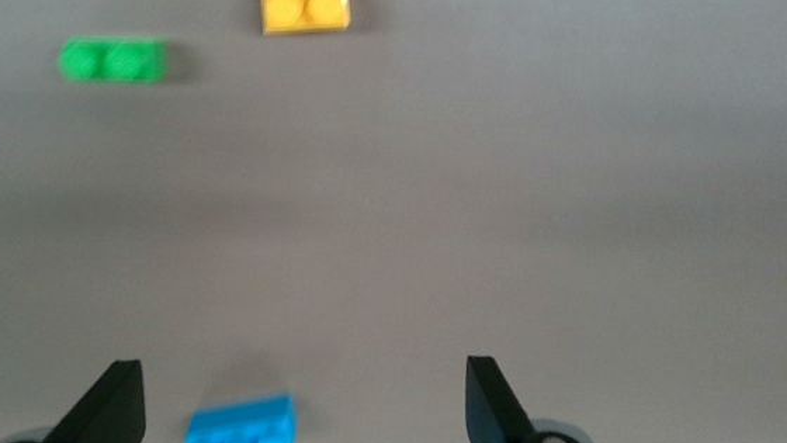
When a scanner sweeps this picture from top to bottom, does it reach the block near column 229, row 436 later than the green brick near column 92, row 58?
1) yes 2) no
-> 1) yes
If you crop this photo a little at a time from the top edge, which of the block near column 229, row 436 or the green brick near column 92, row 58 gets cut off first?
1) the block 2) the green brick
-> 2) the green brick
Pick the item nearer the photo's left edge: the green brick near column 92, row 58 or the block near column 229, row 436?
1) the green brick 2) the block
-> 1) the green brick
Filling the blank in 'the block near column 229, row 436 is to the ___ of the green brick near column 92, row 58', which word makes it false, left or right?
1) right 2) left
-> 2) left
